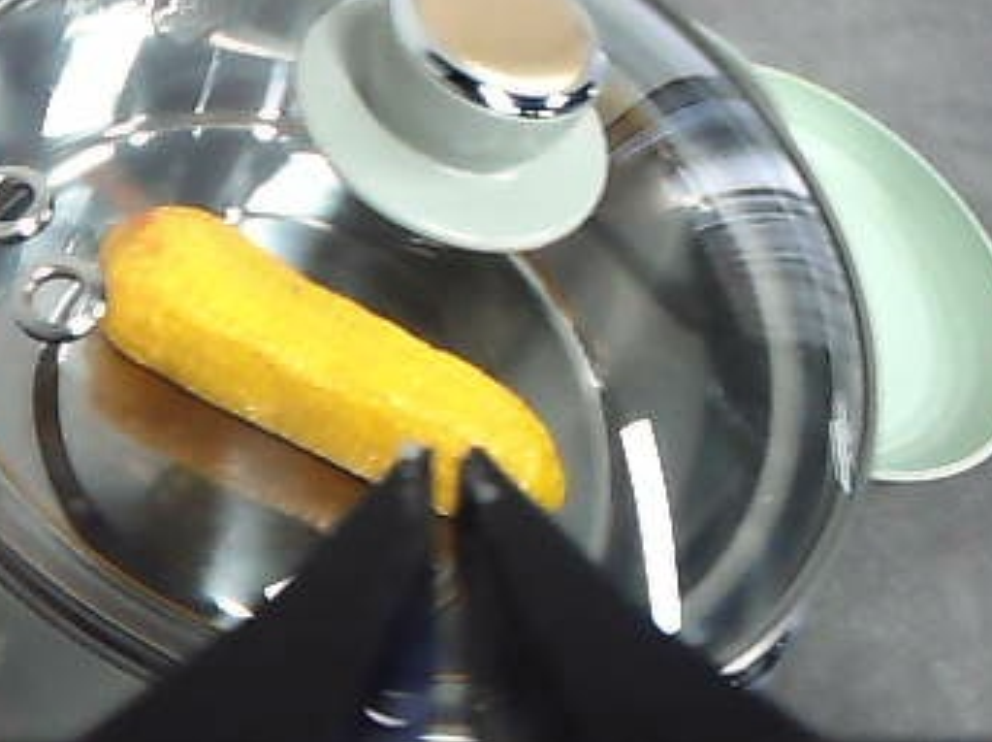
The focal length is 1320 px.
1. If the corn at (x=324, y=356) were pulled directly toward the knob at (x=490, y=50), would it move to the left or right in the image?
Right
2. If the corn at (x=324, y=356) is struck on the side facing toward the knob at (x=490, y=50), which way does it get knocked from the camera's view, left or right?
Left
